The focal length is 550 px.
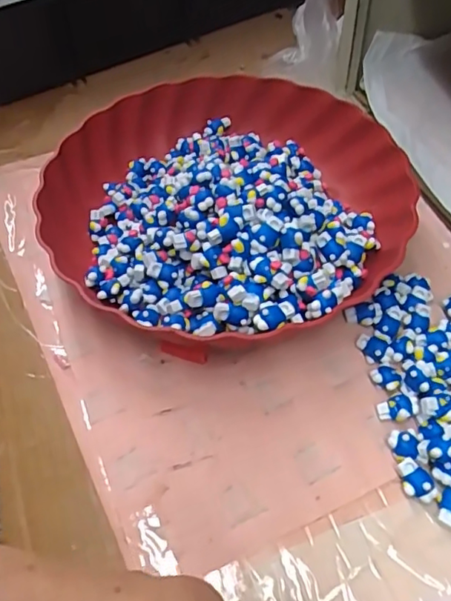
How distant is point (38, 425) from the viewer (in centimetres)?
31.4

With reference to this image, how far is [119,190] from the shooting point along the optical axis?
40.1 cm

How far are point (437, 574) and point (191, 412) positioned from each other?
0.146 metres

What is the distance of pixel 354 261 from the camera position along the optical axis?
1.140 ft

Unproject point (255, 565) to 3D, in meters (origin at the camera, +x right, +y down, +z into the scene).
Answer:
(0.014, 0.127, 0.269)

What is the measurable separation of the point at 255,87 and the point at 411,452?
30.2cm

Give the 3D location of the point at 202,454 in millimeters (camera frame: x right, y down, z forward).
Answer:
(-13, 84, 302)

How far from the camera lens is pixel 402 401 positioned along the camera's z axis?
1.014 ft

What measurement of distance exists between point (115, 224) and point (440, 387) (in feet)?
0.787

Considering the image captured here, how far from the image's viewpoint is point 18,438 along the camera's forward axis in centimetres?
31.4

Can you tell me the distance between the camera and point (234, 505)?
0.286m

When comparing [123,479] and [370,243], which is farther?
[370,243]

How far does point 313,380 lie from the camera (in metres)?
0.331

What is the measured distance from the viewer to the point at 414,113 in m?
0.441

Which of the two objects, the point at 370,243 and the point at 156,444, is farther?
the point at 370,243

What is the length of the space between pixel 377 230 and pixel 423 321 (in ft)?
0.251

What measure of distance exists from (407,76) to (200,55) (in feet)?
0.722

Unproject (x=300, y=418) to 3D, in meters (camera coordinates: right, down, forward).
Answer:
(0.043, 0.067, 0.317)

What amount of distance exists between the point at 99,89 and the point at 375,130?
0.945ft

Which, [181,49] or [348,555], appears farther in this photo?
[181,49]

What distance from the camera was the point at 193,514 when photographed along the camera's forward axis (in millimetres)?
284

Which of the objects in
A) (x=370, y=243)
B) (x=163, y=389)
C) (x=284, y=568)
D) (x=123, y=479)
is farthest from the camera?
(x=370, y=243)

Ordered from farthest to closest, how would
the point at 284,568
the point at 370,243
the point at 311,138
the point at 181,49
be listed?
the point at 181,49
the point at 311,138
the point at 370,243
the point at 284,568
